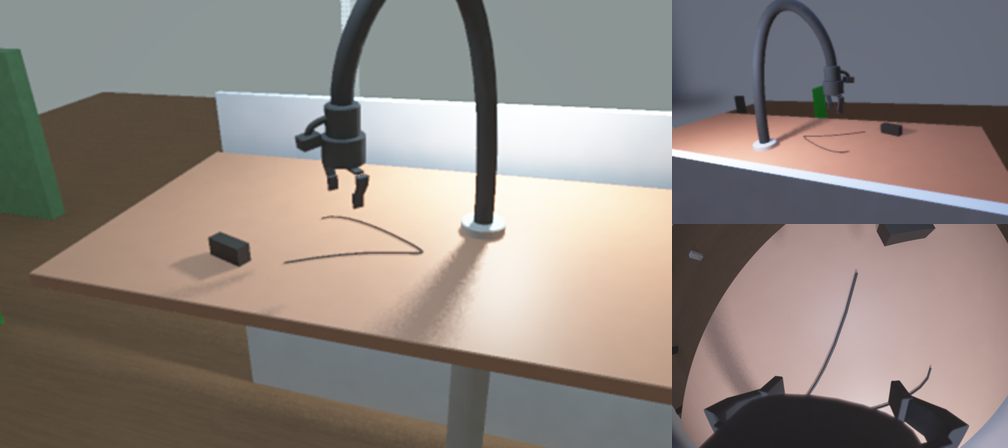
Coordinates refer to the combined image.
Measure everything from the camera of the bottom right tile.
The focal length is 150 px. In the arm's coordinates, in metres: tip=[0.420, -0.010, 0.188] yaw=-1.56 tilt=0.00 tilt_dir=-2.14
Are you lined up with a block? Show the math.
Block: pixel (903, 232)
Where the gripper would land: (841, 355)
Offset right in the image ≈ 0.083 m
Offset up in the image ≈ 0.182 m
Image right, in the arm's axes = (cos(yaw), sin(yaw)) = (cos(-1.56), sin(-1.56)) = (0.011, -1.000)
Image up, in the arm's axes = (-sin(yaw), cos(yaw)) = (1.000, 0.011)
Move = offset right × image right + offset up × image up = 0.083 × (0.011, -1.000) + 0.182 × (1.000, 0.011) = (0.183, -0.081) m
Target = tip + move = (0.420, -0.010) + (0.183, -0.081) = (0.603, -0.091) m
Length of the move = √(0.183² + (-0.081)²) = 0.200 m
Lined up (within 0.02 m)? 0.200 ≥ 0.02, so no
